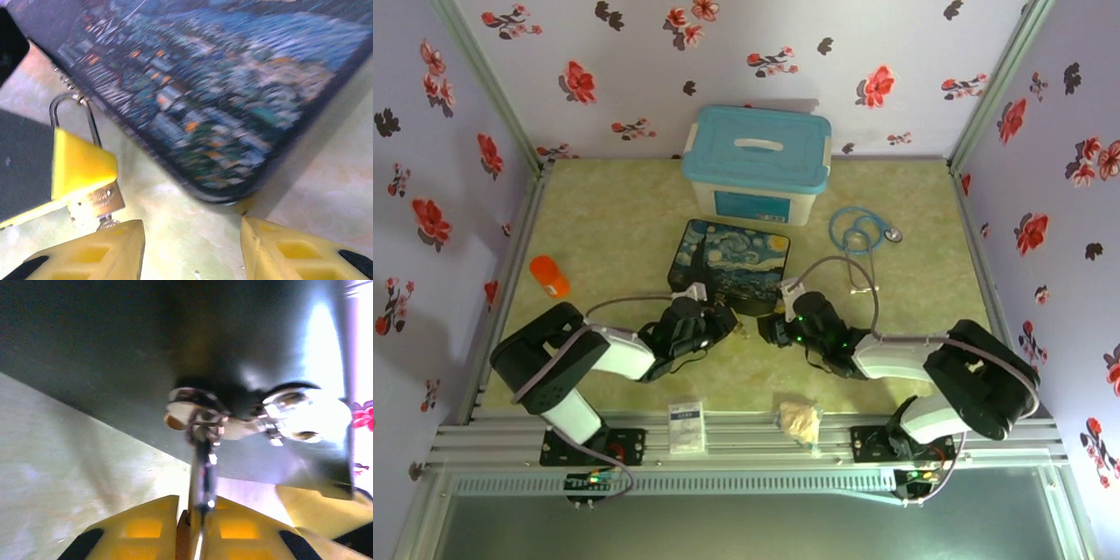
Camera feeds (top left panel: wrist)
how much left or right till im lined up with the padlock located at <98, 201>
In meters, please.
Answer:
Left 0.053 m.
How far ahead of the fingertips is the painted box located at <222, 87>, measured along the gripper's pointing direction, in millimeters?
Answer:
7 mm.
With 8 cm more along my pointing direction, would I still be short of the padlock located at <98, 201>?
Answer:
No.
